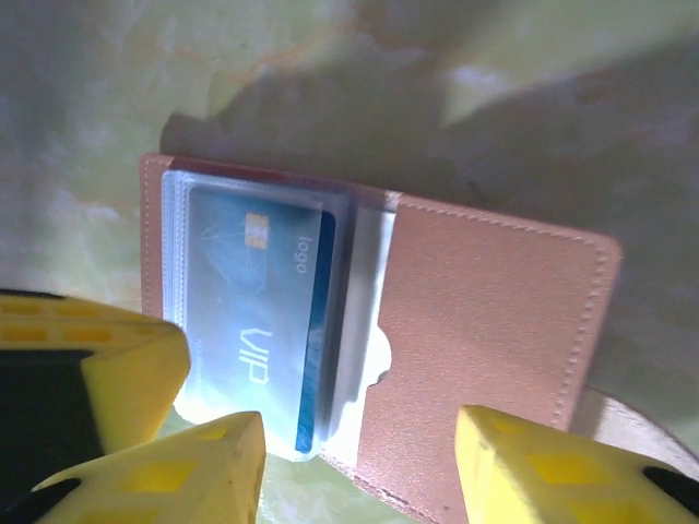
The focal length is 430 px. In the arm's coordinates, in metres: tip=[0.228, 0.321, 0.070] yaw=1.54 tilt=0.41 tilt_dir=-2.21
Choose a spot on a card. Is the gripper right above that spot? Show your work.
Card: pixel (257, 318)
Going straight down, the gripper lands at: (404, 355)
Offset right in the image: about -0.051 m
Offset up in the image: about 0.008 m
Image right, in the arm's axes = (cos(yaw), sin(yaw)) = (cos(1.54), sin(1.54)) = (0.031, 1.000)
Image up, in the arm's axes = (-sin(yaw), cos(yaw)) = (-1.000, 0.031)
Move = offset right * image right + offset up * image up = -0.051 * (0.031, 1.000) + 0.008 * (-1.000, 0.031) = (-0.010, -0.051) m
Goal = tip + move = (0.228, 0.321) + (-0.010, -0.051) = (0.218, 0.270) m
Length of the move = sqrt((-0.010)^2 + (-0.051)^2) = 0.052 m
Lined up (within 0.02 m)? 0.052 >= 0.02, so no
